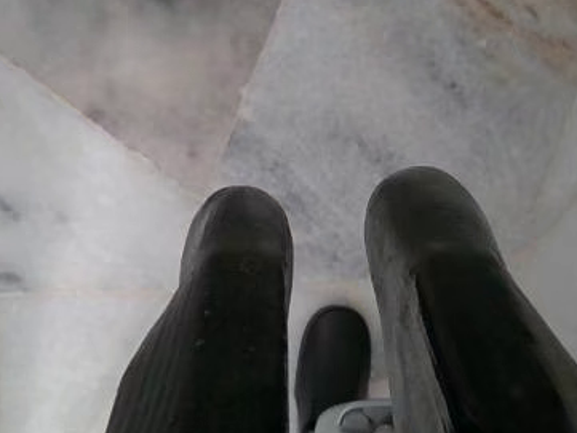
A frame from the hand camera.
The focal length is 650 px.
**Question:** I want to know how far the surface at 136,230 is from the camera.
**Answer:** 64.2 centimeters or so.

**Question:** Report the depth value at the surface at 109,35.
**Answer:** That's 64.2 centimeters.

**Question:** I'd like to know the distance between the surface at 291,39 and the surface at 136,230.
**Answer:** 24.7 centimeters

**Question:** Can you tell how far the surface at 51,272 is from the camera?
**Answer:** 64.3 centimeters.

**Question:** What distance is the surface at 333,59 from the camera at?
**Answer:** Depth: 64.2 centimeters.

